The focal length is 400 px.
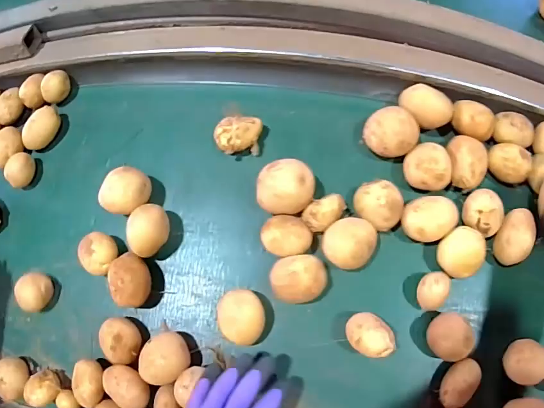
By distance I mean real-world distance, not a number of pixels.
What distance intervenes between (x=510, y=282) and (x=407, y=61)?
1.010 feet

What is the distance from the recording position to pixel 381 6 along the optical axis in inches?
16.50

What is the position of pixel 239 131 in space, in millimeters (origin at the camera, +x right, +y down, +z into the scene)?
(-39, -86, 461)

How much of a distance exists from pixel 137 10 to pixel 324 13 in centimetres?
25.0

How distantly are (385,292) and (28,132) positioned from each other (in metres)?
0.53

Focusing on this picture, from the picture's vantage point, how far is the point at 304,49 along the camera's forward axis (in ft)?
1.53

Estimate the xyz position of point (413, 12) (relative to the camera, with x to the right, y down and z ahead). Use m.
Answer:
(0.158, -0.240, 0.414)

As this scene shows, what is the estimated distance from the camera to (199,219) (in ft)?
1.55

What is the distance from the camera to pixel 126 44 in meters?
0.49

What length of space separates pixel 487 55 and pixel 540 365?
393 mm

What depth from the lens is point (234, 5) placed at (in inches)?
18.13

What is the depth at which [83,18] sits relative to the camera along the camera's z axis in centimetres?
47.2

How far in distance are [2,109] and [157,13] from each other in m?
0.28

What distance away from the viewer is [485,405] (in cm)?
37.2

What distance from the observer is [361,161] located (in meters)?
0.47

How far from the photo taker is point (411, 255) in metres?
0.44

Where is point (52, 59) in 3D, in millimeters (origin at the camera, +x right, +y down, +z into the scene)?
(-334, -235, 506)

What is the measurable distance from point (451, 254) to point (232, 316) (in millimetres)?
249
